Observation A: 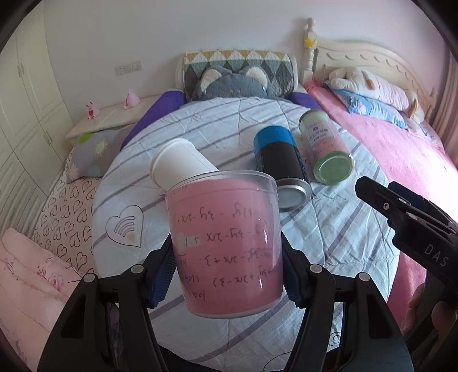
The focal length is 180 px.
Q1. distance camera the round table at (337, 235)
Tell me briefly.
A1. It's about 186 mm away.

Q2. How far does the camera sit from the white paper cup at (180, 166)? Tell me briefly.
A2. It's roughly 196 mm from the lens.

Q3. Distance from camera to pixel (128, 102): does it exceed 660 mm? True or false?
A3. True

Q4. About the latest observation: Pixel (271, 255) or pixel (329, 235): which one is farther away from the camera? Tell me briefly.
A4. Pixel (329, 235) sits farther back.

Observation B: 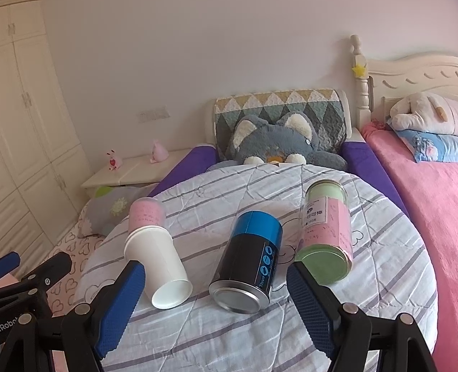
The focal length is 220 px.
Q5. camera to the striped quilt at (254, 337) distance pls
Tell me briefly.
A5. Approximately 188 mm.

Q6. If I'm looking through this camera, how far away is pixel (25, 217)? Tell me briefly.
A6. I'd say 1193 mm.

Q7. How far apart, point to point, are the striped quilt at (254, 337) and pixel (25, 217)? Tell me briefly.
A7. My estimate is 1927 mm.

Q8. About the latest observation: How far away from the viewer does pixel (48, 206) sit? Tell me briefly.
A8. Close to 1420 mm.

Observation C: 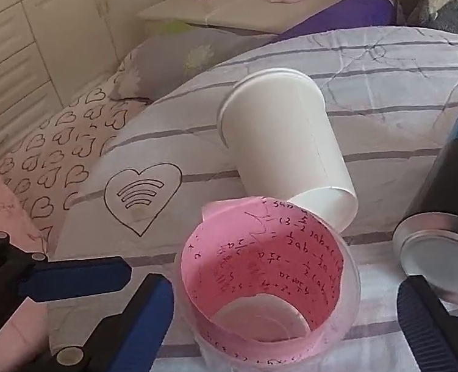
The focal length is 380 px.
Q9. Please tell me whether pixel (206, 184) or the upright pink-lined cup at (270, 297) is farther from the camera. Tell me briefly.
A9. Pixel (206, 184), by depth.

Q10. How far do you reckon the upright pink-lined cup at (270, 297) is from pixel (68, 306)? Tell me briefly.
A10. Straight line: 130 mm.

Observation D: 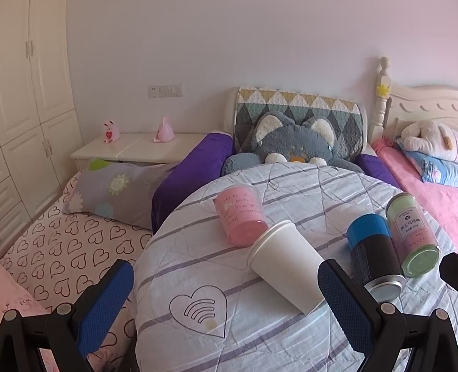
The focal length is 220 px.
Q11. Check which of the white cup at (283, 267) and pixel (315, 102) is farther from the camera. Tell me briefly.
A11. Pixel (315, 102) lies farther out.

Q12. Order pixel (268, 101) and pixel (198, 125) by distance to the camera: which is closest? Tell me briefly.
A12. Pixel (268, 101).

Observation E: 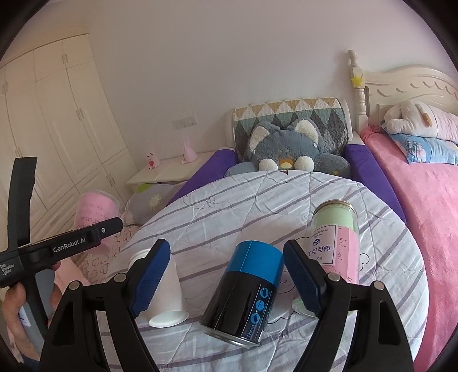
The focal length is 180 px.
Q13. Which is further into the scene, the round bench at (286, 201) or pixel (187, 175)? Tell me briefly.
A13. My answer is pixel (187, 175).

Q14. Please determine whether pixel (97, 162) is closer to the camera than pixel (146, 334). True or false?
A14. False

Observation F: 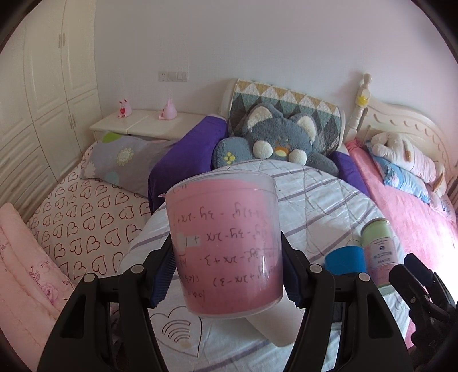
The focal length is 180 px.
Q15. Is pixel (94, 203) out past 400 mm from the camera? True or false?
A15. True

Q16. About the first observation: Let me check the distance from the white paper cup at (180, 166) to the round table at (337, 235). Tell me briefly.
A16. Close to 213 mm.

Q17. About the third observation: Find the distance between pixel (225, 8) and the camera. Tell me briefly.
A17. Close to 1360 mm.

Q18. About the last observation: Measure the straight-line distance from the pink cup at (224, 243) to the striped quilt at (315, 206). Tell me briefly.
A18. 309 mm or so.

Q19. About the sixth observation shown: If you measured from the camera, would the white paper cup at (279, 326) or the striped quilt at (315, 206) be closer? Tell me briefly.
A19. The closer one is the white paper cup.

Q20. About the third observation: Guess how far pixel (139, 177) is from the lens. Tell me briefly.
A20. Around 287 mm.

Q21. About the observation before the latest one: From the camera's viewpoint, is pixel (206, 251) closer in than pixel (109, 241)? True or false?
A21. False

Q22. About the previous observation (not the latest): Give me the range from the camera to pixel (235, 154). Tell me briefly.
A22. The camera is 1059 mm from pixel (235, 154).

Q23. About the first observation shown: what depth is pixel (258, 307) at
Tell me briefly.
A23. It's 70 mm away.

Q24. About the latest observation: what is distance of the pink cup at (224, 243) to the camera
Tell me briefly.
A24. 75 mm from the camera.

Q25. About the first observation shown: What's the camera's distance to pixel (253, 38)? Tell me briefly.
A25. It's 835 mm away.

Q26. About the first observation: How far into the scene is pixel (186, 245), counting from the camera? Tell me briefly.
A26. I'd estimate 79 mm.

